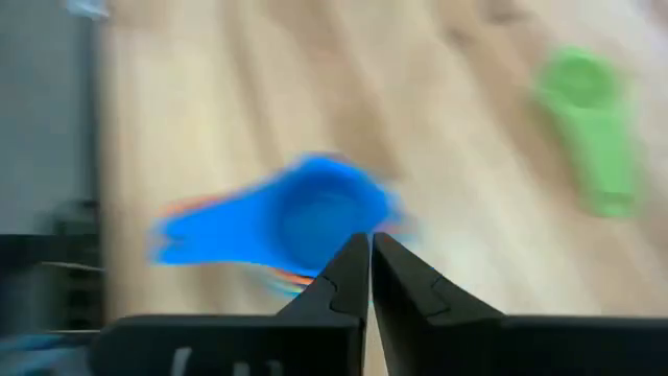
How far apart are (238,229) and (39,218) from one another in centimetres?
19.9

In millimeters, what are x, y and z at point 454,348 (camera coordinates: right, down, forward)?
(16, 22, 47)

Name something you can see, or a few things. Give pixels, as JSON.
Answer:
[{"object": "blue cup", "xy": [303, 213]}]

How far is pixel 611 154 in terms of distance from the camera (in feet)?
0.771

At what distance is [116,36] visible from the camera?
34.3 cm

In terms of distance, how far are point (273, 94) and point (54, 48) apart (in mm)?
243

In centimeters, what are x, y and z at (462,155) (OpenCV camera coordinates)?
(9.7, -2.8, 26.1)

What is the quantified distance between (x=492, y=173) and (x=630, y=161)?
0.334 ft

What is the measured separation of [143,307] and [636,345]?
0.890 ft

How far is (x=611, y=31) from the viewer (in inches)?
11.55

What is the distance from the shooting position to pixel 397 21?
319 mm

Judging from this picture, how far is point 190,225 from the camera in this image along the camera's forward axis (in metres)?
0.202

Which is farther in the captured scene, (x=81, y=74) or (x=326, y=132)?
(x=81, y=74)

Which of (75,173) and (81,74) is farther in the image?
(81,74)

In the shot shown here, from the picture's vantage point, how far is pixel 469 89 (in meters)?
0.284

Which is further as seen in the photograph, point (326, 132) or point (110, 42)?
point (110, 42)

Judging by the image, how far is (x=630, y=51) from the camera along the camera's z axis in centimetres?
28.4

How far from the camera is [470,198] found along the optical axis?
24.8 centimetres
